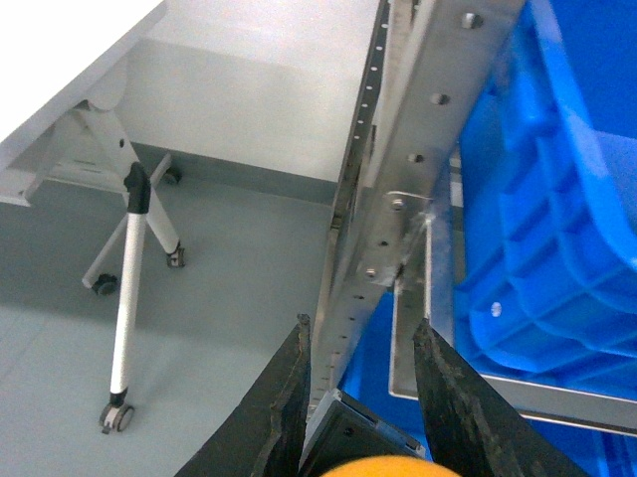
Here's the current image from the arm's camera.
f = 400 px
Let me know the depth of the spot at pixel 524,250.
(A) 23.5 centimeters
(B) 13.5 centimeters
(C) 41.2 centimeters
(D) 72.0 centimeters
=> (A)
At what distance from the camera does the spot at pixel 430,240 appear?
(A) 33.9 centimeters
(B) 18.5 centimeters
=> (A)
Okay, the spot at pixel 426,388 versus the spot at pixel 84,274: which one's closer to the camera?
(A) the spot at pixel 426,388
(B) the spot at pixel 84,274
=> (A)
Please report the distance between the lens and the spot at pixel 519,299.
(A) 8.7 centimeters
(B) 37.6 centimeters
(C) 23.1 centimeters
(D) 14.2 centimeters
=> (C)
The spot at pixel 598,341 is how far from the camera?
(A) 39.1 centimeters
(B) 21.6 centimeters
(C) 70.9 centimeters
(D) 128.7 centimeters
=> (B)
How distant is the spot at pixel 519,299 from the spot at pixel 426,388?
(A) 11.6 centimeters
(B) 7.9 centimeters
(C) 5.4 centimeters
(D) 17.0 centimeters
=> (D)
Measure how far the spot at pixel 524,250 and the spot at pixel 106,245 are from each other.
(A) 235.2 centimeters
(B) 110.5 centimeters
=> (B)
